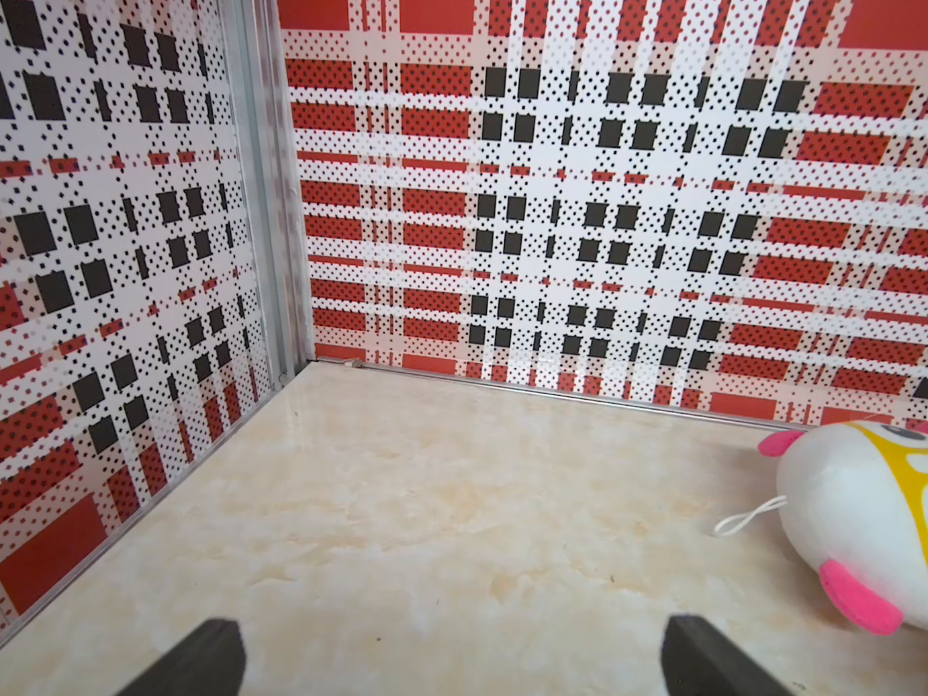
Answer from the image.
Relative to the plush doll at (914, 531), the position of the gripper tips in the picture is lower.
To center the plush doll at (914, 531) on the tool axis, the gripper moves 24.8 cm to the right and 8.7 cm down.
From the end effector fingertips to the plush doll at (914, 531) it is 28.9 cm.
